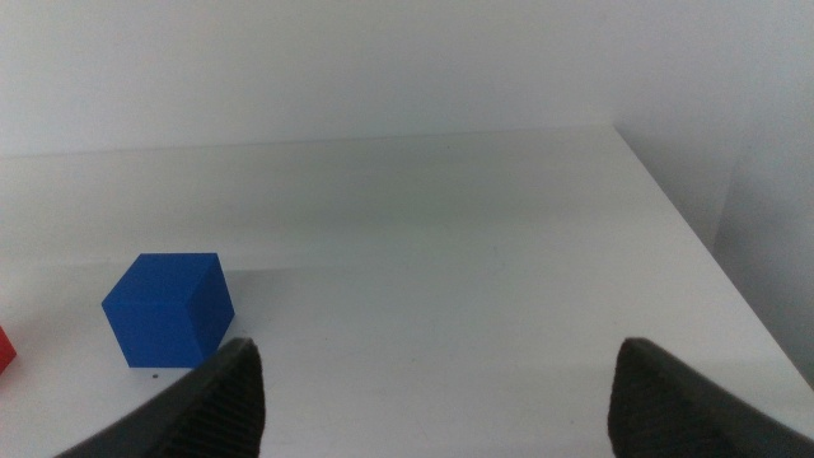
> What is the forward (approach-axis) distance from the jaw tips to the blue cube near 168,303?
179 millimetres
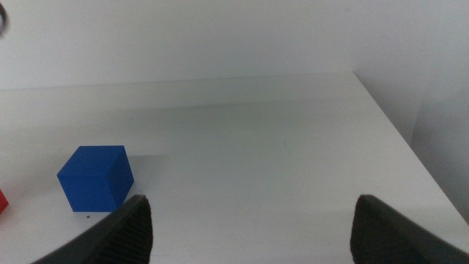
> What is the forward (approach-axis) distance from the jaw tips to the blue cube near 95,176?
179 millimetres
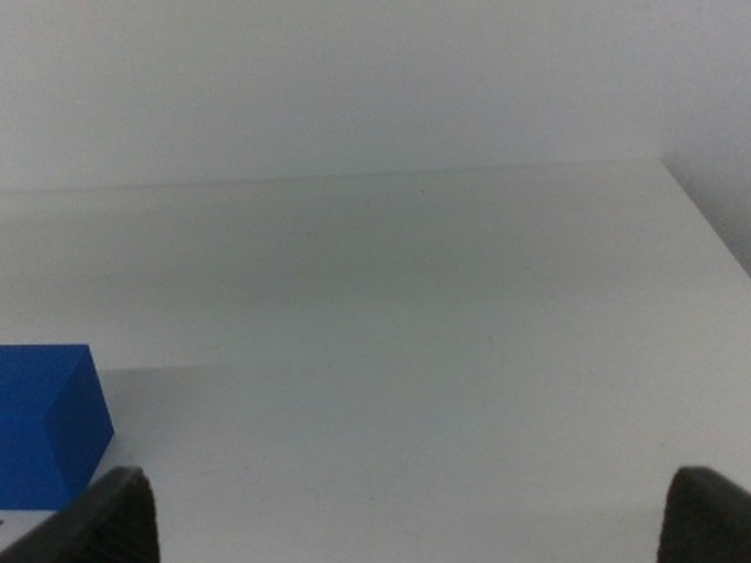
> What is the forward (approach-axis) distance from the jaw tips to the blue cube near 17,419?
179 millimetres
